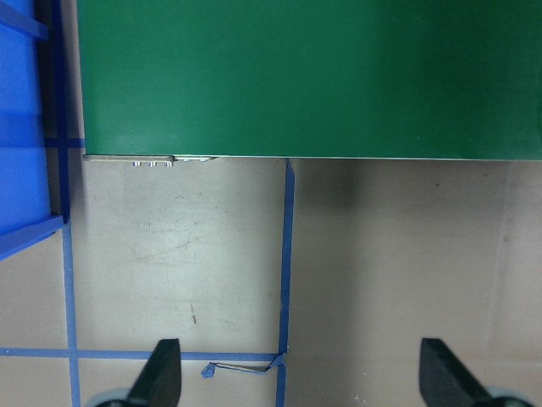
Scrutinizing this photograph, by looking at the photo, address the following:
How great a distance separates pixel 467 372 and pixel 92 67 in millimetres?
344

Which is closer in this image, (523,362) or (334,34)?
(334,34)

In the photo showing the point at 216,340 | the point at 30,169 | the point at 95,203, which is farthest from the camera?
the point at 216,340

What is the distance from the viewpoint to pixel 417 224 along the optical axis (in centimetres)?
43.5

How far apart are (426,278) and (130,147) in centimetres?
34.2

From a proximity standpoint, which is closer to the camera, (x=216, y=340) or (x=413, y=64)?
(x=413, y=64)

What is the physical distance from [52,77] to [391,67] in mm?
332

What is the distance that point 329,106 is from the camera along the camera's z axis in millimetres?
343

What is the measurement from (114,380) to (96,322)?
0.073 m

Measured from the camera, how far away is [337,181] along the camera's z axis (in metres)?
0.425

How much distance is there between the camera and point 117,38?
12.97 inches

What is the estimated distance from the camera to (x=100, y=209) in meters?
0.423

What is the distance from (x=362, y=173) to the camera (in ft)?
1.390

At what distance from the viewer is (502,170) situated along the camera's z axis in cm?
42.7

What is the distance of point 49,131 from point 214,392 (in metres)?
0.343

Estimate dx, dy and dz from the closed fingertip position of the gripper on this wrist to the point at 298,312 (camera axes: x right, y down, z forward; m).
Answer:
(0.016, 0.065, 0.288)

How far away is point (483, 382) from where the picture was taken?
1.538 ft

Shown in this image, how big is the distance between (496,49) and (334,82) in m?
0.145

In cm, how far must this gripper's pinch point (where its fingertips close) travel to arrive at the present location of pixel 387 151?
23.4

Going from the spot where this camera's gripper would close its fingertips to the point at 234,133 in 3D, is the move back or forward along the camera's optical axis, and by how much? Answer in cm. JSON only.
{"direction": "forward", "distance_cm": 18.4}

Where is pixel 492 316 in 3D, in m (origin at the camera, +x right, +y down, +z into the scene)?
(0.254, 0.129, 0.455)

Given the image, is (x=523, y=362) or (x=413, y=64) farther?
(x=523, y=362)

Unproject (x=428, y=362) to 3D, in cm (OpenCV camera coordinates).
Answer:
(5.4, 5.5, 13.7)

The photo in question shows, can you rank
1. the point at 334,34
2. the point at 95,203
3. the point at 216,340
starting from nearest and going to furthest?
the point at 334,34 < the point at 95,203 < the point at 216,340

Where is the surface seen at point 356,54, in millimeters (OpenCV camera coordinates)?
(72, -129, 337)

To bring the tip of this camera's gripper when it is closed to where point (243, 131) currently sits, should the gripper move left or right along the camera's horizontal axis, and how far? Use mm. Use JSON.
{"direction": "left", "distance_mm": 38}

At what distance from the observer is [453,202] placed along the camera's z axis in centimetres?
43.1
